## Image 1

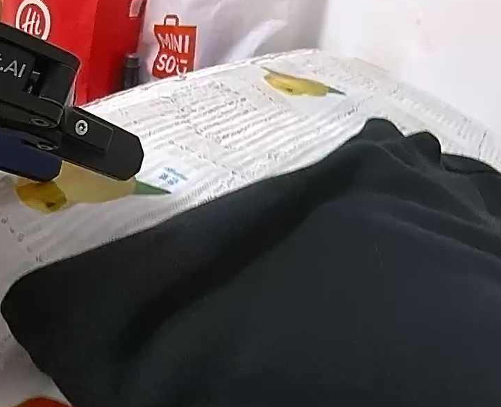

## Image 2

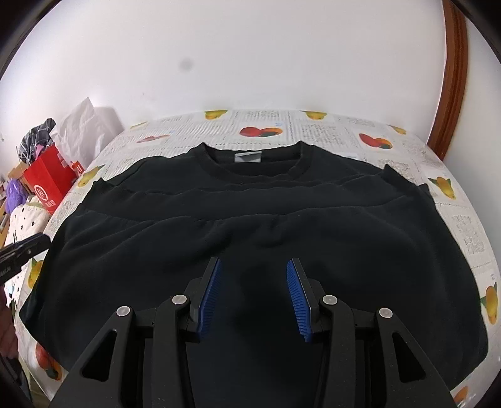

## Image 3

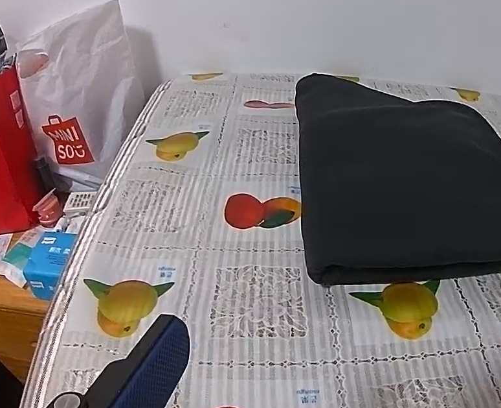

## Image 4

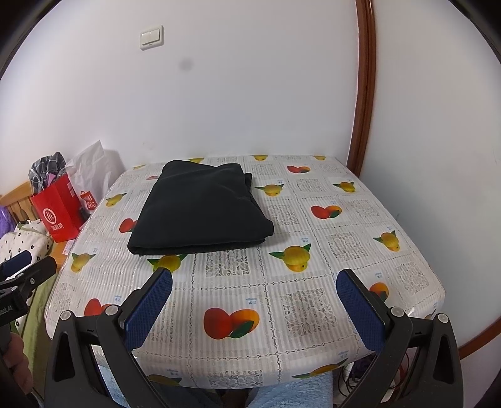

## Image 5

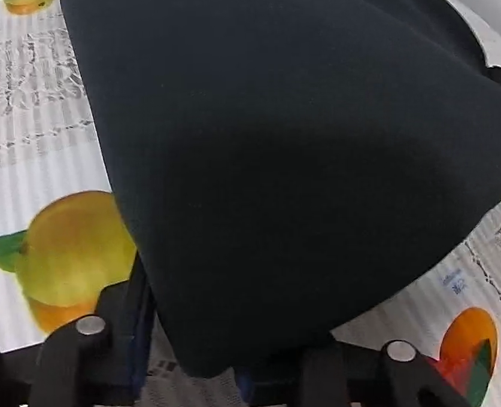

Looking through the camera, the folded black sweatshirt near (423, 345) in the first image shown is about 5 inches away.
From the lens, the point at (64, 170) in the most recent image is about 6 inches away.
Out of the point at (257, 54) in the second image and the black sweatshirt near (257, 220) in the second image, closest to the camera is the black sweatshirt near (257, 220) in the second image.
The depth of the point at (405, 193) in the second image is 7 inches.
